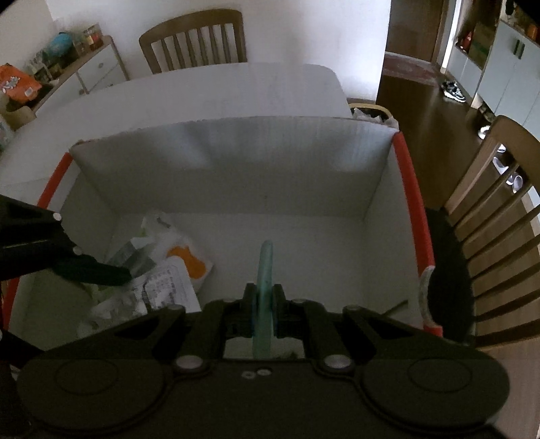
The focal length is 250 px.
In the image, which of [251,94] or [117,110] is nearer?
[251,94]

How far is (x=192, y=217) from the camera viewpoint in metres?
0.249

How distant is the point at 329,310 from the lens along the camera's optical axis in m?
0.196

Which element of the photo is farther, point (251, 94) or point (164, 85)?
point (164, 85)

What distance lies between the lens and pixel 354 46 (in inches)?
32.87

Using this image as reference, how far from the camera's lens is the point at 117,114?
0.391 meters

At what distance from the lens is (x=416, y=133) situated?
4.481ft

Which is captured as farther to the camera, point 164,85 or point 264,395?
point 164,85

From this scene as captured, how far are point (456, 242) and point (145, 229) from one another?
70.0cm

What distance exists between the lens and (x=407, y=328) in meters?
0.069

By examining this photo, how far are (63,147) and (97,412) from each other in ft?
1.855

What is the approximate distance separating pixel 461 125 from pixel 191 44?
195.8 cm

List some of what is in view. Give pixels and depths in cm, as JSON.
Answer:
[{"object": "white cardboard box", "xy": [236, 162], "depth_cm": 18.6}, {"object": "white table", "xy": [202, 88], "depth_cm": 38.7}]

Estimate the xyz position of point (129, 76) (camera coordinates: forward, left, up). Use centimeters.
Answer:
(103.2, 74.2, 84.2)

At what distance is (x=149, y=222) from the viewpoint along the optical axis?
20.0 centimetres

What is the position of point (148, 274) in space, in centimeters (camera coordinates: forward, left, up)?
(17.0, 8.7, -3.2)

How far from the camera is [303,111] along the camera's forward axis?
323 millimetres

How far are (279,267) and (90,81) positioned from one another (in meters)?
1.222
